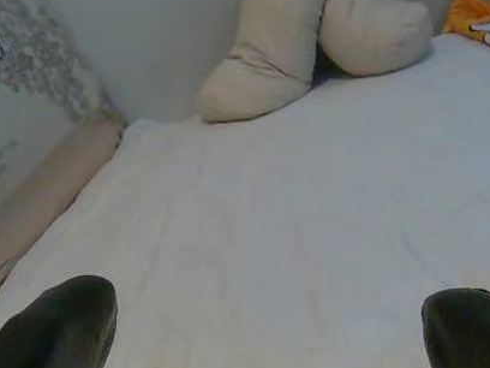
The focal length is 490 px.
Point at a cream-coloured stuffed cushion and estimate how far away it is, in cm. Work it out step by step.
Location: (266, 73)
Opposite edges: (237, 31), (313, 62)
Span in pixels = sqrt((313 - 237)^2 + (62 - 31)^2) = 82 px
Physical span: about 17.7 cm
Distance = focal length * physical span / span in pixels = 490 * 17.7 / 82 = 105.8 cm
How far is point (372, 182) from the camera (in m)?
0.622
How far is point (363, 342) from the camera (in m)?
0.393
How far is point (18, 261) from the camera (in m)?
0.772
